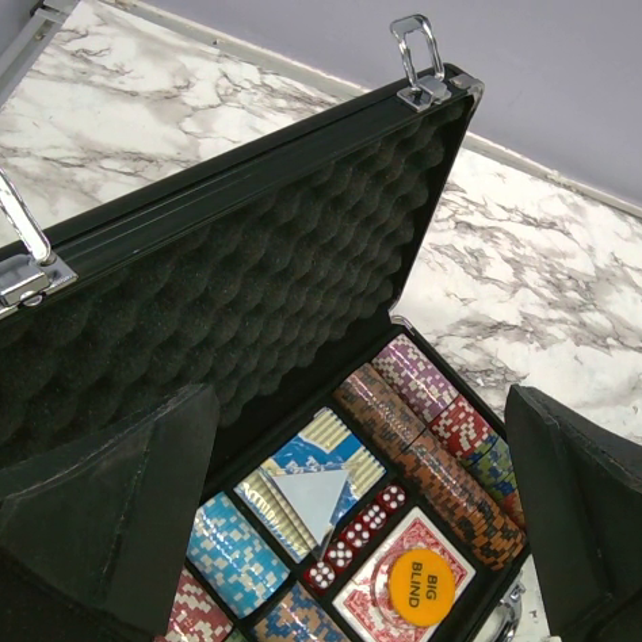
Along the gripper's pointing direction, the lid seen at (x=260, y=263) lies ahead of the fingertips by 11.1cm.
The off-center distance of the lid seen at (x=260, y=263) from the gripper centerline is 5.3cm to the left.
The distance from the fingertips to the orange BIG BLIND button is 26.2cm.
